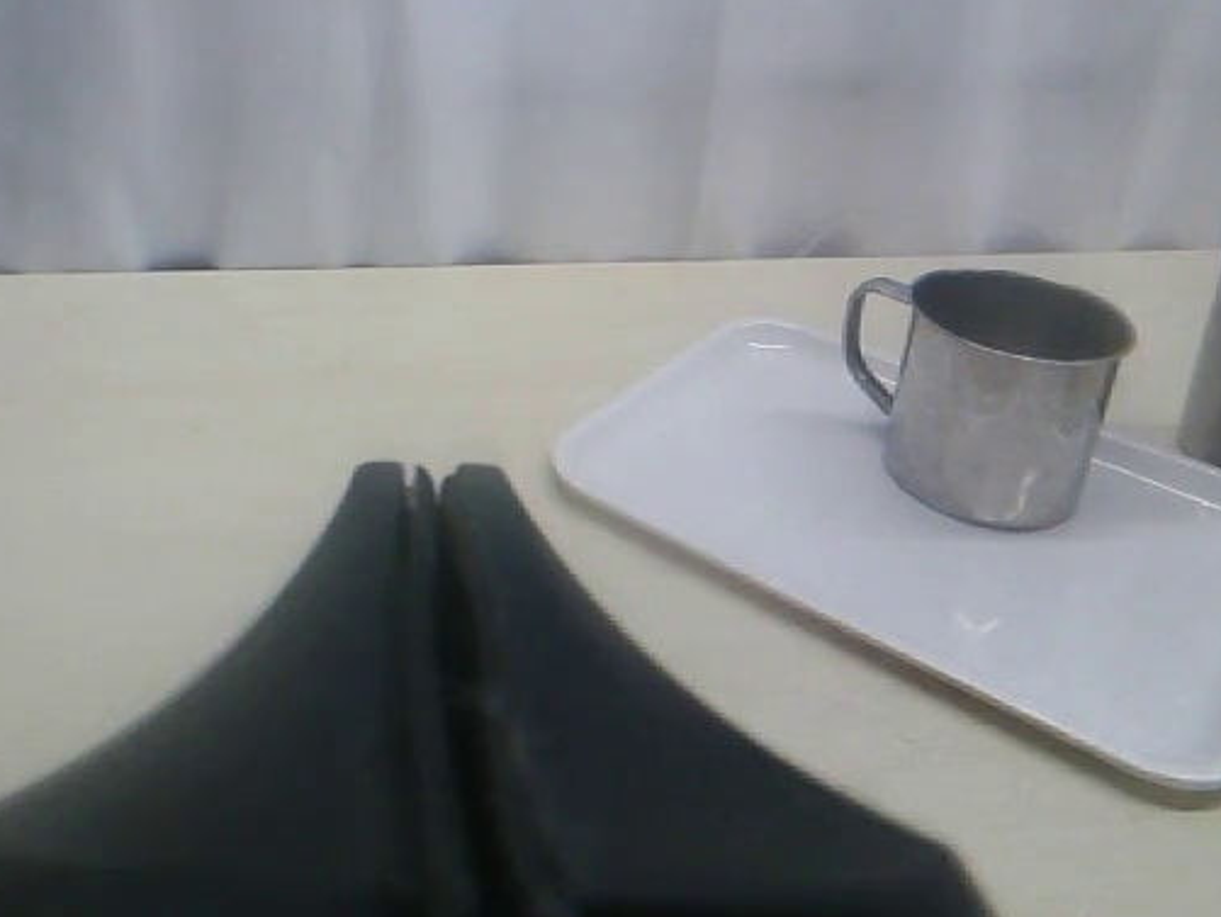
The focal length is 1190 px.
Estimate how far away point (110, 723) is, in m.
0.397
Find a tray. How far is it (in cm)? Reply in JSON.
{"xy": [1088, 626], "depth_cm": 43.9}
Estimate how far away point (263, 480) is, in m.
0.524
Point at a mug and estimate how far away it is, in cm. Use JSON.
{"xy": [1013, 358], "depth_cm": 45.4}
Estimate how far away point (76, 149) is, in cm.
67.8
